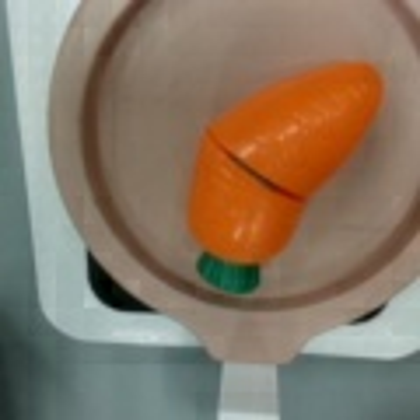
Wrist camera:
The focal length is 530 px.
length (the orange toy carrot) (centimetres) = 6.1
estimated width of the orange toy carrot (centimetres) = 3.1
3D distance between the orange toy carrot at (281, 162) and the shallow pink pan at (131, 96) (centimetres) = 6.0
